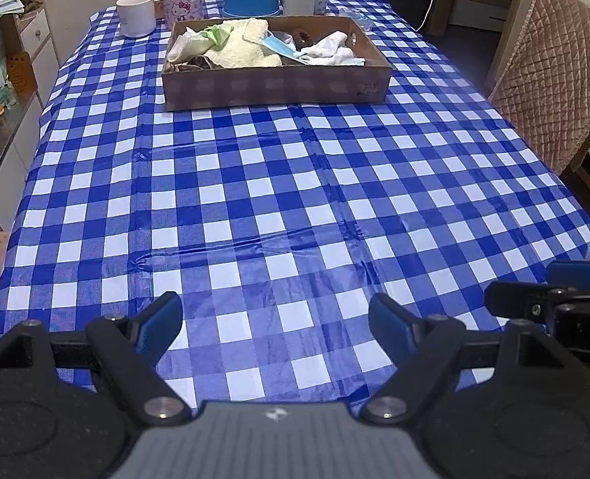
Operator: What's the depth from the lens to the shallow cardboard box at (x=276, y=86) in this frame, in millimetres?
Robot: Approximately 510 mm.
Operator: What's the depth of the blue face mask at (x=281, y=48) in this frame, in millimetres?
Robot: Approximately 563 mm.
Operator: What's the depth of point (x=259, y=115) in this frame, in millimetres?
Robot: Approximately 517 mm.
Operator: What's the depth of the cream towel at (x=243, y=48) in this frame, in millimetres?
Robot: Approximately 531 mm.
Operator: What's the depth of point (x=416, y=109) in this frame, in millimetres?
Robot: Approximately 565 mm.
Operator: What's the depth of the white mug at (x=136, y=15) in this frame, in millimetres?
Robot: Approximately 629 mm.
